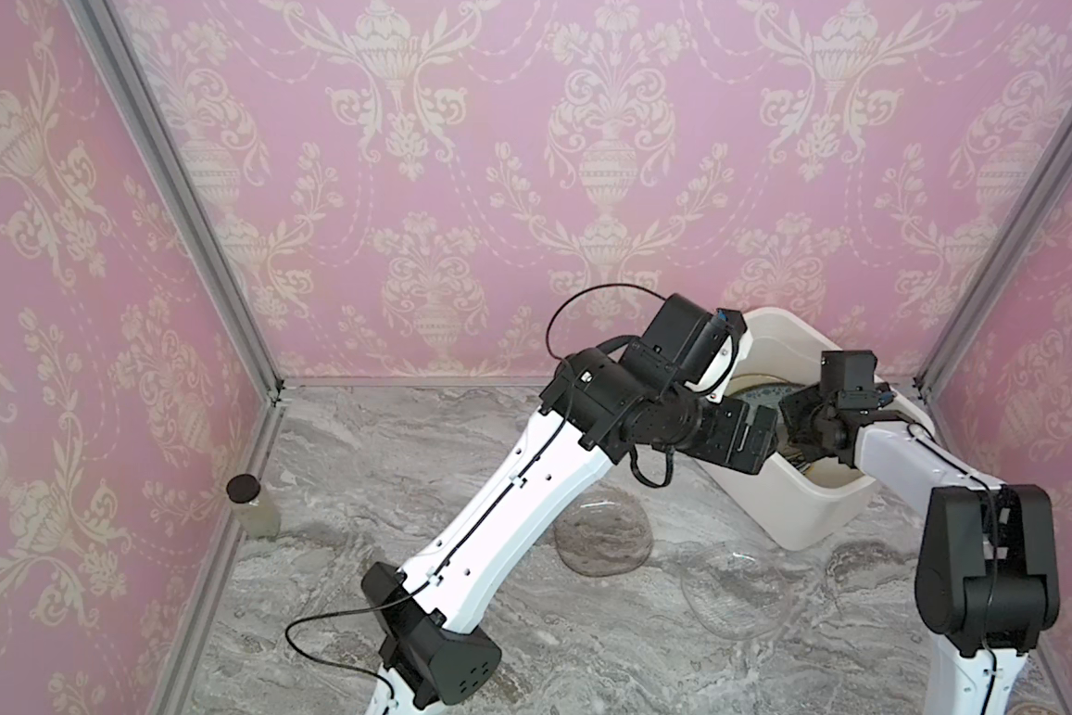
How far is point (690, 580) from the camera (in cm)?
98.1
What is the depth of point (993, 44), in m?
0.834
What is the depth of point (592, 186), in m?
0.984
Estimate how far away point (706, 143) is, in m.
0.940
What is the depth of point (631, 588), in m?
0.980
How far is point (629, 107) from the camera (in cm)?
89.8
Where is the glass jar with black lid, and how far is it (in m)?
(260, 517), 0.980 m
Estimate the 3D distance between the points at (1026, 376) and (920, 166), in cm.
35.3
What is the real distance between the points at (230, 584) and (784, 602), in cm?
79.5
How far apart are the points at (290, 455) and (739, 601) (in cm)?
74.7
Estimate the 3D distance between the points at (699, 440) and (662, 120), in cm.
49.8
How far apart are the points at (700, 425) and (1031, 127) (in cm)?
69.5
